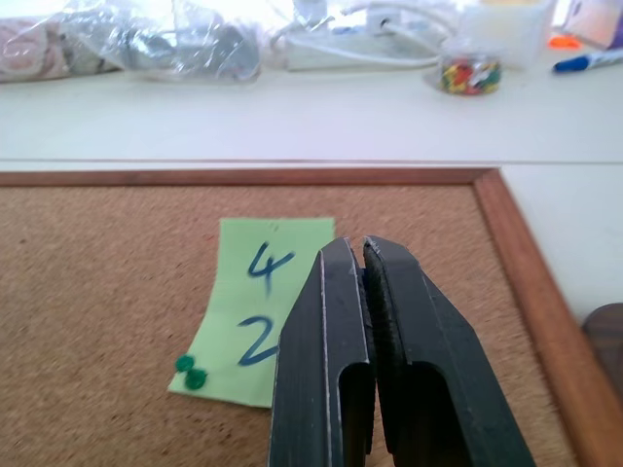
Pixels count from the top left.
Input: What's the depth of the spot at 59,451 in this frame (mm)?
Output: 119
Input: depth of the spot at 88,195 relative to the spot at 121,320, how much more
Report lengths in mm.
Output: 81
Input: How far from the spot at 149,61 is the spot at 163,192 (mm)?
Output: 289
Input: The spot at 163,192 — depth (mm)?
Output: 237
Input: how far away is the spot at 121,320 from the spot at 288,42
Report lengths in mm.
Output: 374
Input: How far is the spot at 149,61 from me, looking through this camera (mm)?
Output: 446
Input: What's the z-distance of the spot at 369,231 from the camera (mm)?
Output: 197
